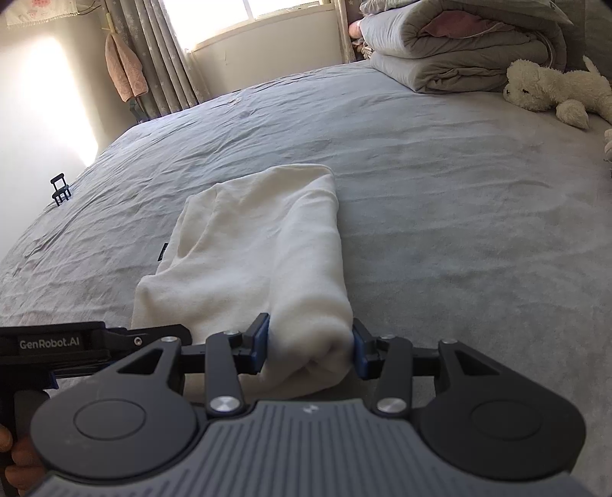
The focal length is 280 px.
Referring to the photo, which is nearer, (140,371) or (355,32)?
(140,371)

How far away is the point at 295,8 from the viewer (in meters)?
1.74

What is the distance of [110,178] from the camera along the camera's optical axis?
71.3 centimetres

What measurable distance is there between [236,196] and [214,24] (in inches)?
104.53

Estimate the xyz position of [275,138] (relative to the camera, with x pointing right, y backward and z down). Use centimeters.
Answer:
(-6.2, -49.8, -21.3)

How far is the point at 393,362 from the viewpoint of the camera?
77mm

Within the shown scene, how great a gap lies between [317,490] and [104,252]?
1.486 ft

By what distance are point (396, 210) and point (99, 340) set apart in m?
0.25

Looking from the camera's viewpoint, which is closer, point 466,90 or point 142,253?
point 142,253

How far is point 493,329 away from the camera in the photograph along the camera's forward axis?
14.6 cm

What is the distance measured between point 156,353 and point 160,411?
33 millimetres

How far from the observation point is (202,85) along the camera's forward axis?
2.11 metres

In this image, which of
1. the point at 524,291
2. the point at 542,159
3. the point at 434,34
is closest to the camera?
the point at 524,291

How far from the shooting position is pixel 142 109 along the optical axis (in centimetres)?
210.1

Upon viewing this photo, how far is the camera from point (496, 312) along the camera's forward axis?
154 millimetres

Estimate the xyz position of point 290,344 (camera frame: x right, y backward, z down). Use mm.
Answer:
(-7, -114, 38)

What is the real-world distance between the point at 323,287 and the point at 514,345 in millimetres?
126

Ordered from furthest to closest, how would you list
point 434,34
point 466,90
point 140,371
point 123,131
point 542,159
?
point 123,131 → point 466,90 → point 434,34 → point 542,159 → point 140,371

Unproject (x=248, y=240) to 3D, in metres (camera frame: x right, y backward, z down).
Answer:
(-0.047, -0.219, -0.010)

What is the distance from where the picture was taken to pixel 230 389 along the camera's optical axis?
0.06 m

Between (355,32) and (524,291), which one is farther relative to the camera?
(355,32)

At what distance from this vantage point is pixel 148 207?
41.8 centimetres

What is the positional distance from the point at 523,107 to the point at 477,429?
618mm
